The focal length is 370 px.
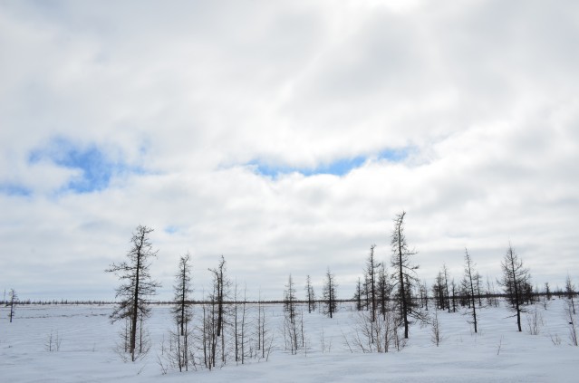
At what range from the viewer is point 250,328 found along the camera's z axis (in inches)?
2074

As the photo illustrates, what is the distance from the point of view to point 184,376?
1453 centimetres

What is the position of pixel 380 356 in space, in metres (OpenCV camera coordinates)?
(4.17, 7.58, 16.91)

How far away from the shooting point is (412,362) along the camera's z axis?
556 inches

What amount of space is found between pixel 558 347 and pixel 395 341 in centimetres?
893

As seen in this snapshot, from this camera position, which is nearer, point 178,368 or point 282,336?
point 178,368

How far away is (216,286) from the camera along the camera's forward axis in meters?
34.7

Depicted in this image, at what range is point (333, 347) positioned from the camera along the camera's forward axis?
30844mm

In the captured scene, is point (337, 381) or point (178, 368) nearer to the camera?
point (337, 381)

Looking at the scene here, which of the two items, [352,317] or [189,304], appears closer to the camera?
[189,304]

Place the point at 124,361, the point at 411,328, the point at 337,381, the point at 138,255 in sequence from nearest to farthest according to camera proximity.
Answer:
the point at 337,381 < the point at 124,361 < the point at 138,255 < the point at 411,328

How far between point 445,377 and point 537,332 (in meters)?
32.8

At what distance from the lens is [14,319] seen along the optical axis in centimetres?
7462

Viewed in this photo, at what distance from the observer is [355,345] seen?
29.9 metres

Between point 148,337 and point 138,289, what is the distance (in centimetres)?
1482

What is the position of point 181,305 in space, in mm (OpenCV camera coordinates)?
(-12072, 12782, 41156)

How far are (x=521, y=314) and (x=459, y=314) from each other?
9480mm

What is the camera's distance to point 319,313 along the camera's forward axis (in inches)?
2918

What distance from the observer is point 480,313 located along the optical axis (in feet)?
204

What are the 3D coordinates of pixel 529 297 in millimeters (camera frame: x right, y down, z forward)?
(49113, 21684, 75188)

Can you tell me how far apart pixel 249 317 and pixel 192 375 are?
198ft

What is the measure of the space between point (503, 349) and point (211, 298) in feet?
52.4

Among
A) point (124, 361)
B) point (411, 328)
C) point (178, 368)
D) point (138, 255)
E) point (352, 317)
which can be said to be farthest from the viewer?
point (352, 317)
